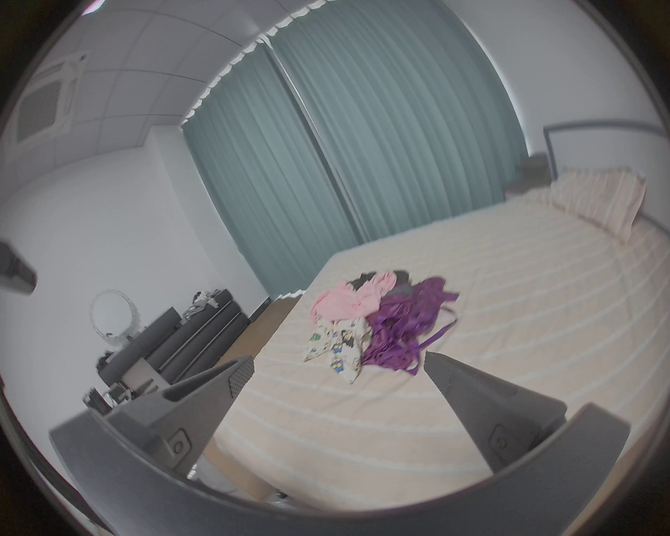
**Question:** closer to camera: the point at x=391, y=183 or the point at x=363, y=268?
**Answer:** point at x=363, y=268

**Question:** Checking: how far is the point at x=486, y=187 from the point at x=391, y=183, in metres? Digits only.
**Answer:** 0.851

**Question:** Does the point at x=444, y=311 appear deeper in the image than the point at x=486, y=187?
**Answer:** No.

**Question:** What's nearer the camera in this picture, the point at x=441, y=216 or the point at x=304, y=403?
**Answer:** point at x=304, y=403

